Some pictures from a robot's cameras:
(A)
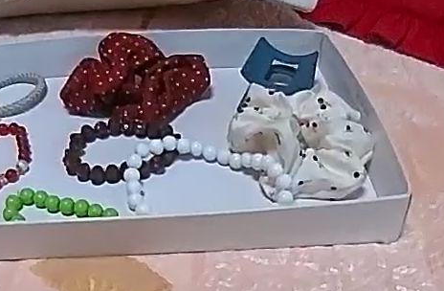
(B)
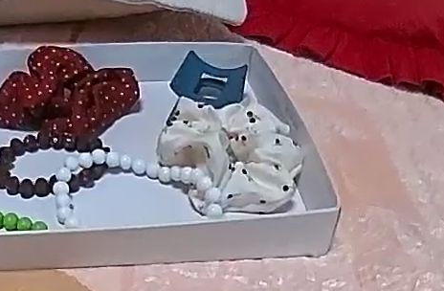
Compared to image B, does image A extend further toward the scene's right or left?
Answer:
left
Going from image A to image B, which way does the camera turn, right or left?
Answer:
right
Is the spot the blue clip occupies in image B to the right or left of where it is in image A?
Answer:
left
